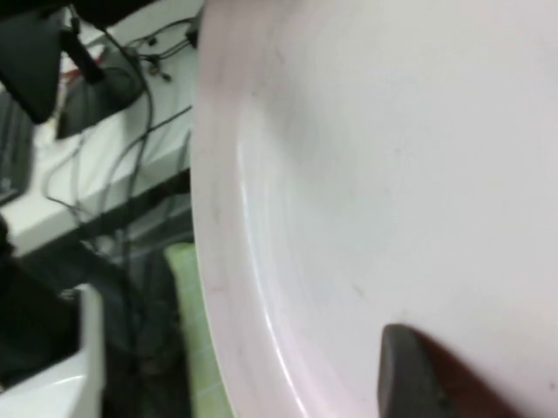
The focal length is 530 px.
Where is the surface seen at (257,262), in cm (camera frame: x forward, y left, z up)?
(18.4, 0.7, -1.5)

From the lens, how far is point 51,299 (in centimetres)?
46.4

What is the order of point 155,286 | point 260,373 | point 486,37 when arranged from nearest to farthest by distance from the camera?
point 486,37 → point 260,373 → point 155,286

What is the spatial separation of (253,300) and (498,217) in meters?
0.099

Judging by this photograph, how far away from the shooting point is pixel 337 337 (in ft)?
0.498

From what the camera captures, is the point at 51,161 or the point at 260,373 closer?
the point at 260,373

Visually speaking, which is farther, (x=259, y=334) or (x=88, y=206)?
(x=88, y=206)

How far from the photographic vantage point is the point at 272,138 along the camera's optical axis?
17.3 cm

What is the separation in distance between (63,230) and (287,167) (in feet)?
1.850

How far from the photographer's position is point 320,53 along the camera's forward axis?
14.2cm

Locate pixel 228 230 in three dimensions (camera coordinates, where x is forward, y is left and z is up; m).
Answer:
(0.188, 0.017, -0.004)

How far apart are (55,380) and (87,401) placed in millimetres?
40

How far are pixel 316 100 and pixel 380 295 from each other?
0.058 meters

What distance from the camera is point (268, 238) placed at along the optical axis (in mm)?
181

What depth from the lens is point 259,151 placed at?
17.8 centimetres

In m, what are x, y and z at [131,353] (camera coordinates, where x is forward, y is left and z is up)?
(0.563, 0.154, -0.141)

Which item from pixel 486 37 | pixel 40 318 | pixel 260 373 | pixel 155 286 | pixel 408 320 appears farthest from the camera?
pixel 155 286

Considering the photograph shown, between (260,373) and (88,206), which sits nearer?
(260,373)

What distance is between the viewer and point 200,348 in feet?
1.750

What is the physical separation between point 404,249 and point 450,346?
0.082ft

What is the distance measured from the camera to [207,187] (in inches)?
7.56

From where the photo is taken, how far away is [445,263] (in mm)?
113

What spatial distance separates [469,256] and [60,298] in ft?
1.451
